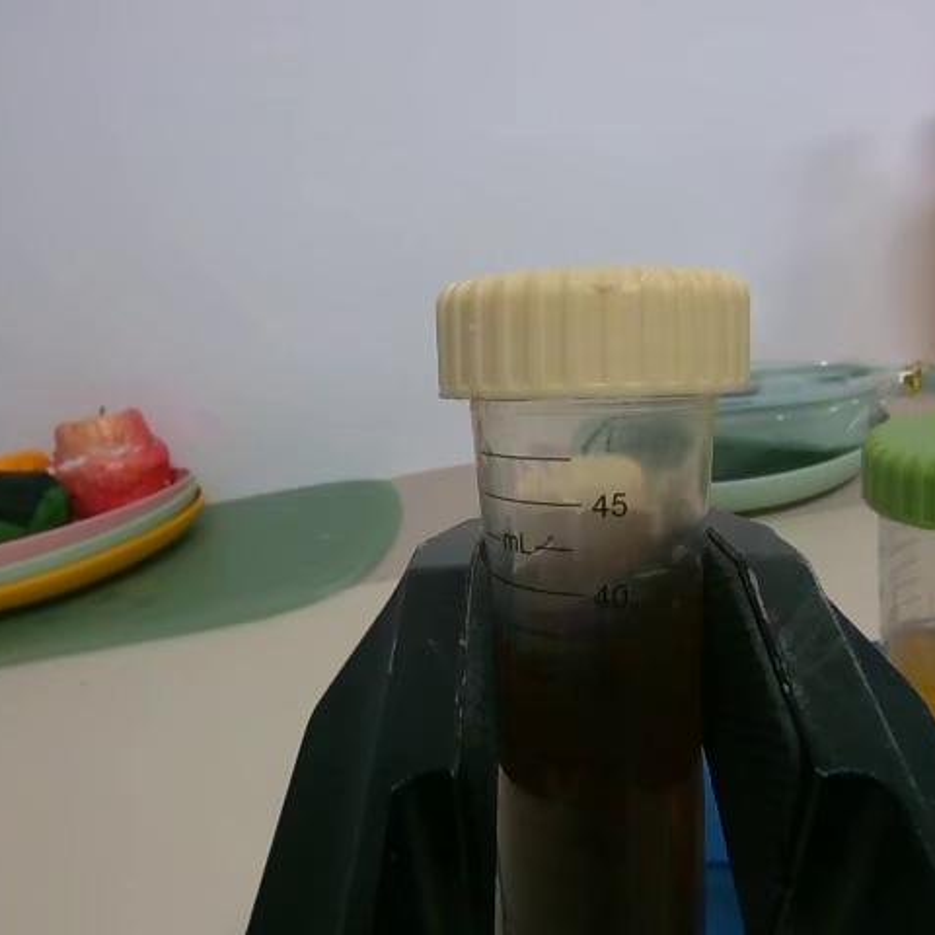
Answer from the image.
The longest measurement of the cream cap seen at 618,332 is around 31 mm.
